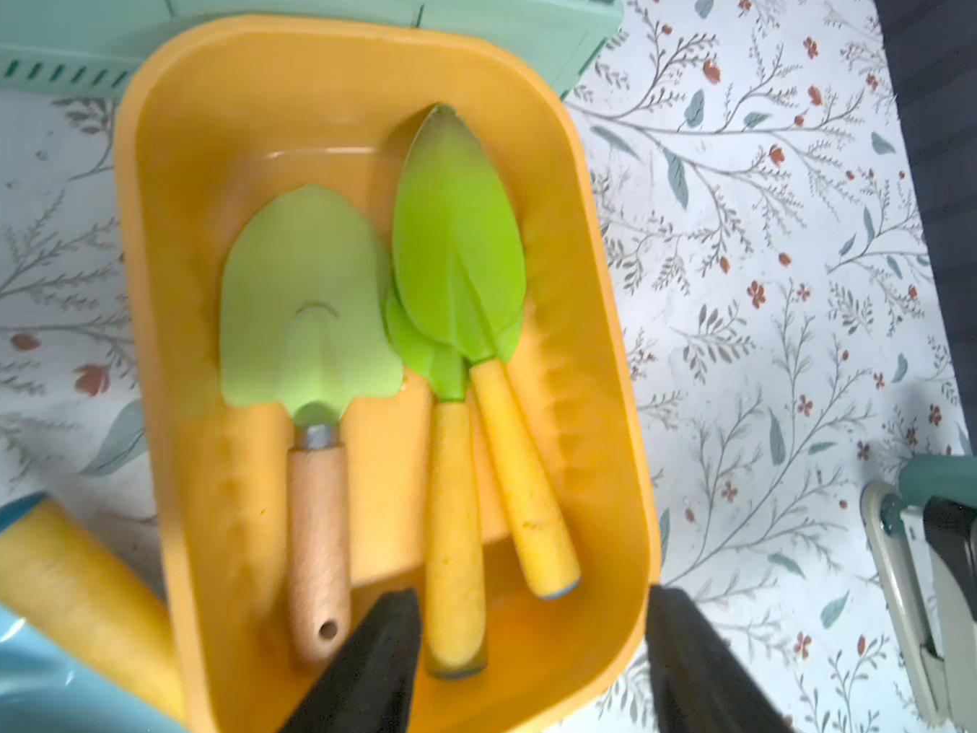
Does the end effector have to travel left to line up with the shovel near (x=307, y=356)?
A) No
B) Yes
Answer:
B) Yes
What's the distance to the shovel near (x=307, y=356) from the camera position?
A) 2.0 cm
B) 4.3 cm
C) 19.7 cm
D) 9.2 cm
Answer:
C) 19.7 cm
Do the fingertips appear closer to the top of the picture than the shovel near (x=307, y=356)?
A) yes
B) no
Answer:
B) no
